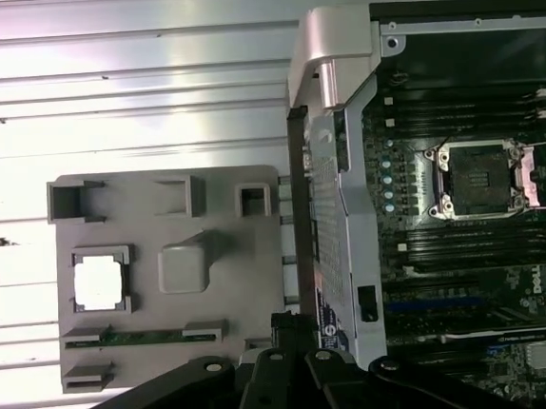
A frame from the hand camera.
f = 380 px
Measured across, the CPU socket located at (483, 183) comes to 9.0 centimeters.
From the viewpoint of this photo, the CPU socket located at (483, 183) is 36.0 centimeters away.
